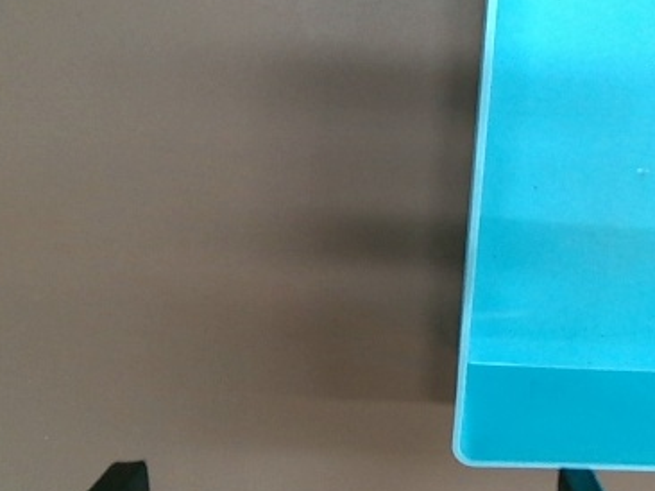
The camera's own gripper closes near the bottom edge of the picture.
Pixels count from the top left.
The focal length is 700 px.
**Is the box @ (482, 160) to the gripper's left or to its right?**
Right.

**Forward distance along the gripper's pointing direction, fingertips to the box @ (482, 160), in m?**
0.200 m along the approach axis.

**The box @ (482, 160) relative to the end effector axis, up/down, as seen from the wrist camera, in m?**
Shift 0.074 m up to line up.

